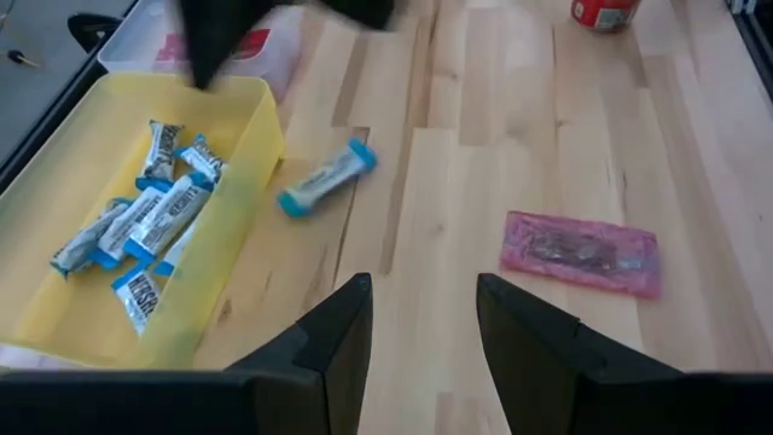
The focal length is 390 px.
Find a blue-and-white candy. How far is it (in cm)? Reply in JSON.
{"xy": [326, 178], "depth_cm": 35.2}
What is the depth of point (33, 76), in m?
2.080
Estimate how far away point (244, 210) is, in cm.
33.3
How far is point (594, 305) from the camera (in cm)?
27.7
